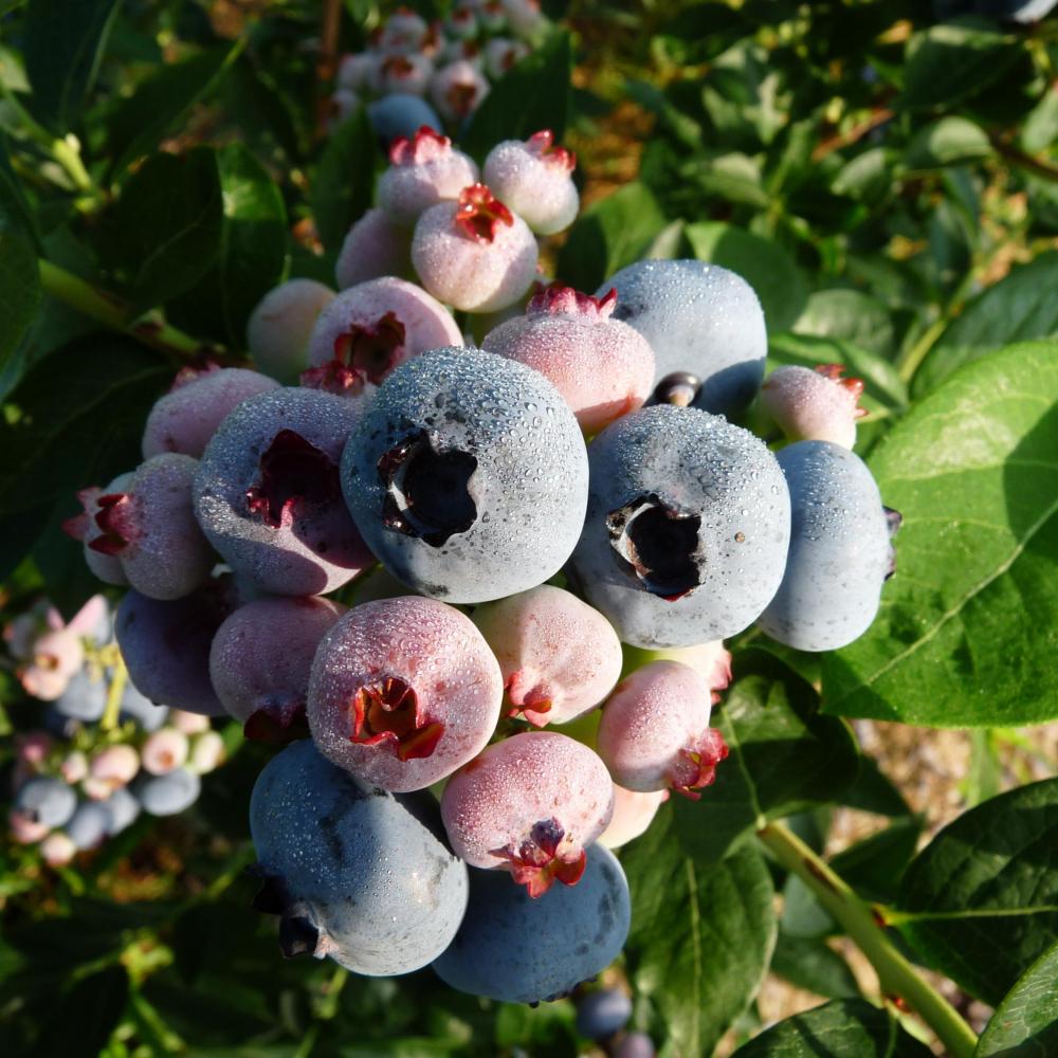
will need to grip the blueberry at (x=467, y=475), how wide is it 1.6 centimetres
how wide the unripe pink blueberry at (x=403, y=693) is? 1.3 centimetres
